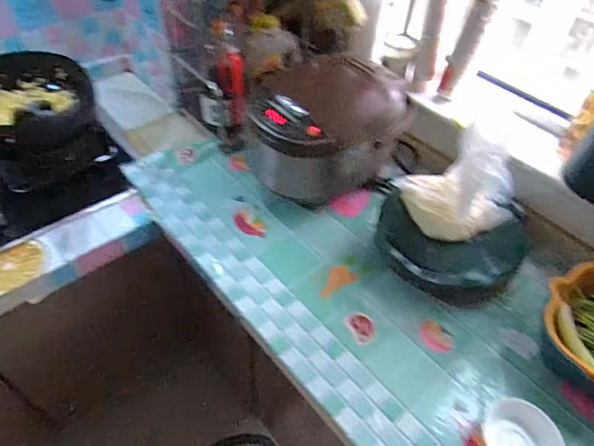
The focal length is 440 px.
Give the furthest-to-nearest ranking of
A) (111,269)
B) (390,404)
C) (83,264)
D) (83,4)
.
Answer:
(111,269), (83,4), (83,264), (390,404)

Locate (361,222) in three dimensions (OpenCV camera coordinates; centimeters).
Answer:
(14.3, -0.1, 96.2)

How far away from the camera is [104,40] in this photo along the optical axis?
4.124 ft

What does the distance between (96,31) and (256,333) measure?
3.287ft

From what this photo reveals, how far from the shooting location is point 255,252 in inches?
35.76

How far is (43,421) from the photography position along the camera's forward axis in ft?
4.172

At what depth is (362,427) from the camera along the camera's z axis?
0.679 metres

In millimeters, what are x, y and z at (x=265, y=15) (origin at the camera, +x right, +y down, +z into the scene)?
(-74, -490, 1032)

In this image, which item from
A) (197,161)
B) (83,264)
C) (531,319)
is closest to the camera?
(531,319)

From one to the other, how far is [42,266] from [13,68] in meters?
0.541

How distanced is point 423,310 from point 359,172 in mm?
322

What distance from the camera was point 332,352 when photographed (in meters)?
0.762

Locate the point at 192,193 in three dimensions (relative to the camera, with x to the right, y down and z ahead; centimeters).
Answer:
(-24.0, -6.8, 100.4)

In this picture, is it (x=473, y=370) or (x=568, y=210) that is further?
(x=568, y=210)

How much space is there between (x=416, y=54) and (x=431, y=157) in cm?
26.1

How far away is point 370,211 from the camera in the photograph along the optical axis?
3.208 ft

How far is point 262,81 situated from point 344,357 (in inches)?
27.07

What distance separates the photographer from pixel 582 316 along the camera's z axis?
2.421 ft

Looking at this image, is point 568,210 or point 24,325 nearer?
point 568,210

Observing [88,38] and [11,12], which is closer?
[11,12]

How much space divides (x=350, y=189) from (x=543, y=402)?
53.7 centimetres

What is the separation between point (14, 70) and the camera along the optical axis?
42.06 inches

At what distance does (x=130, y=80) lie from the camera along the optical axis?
1.319 m
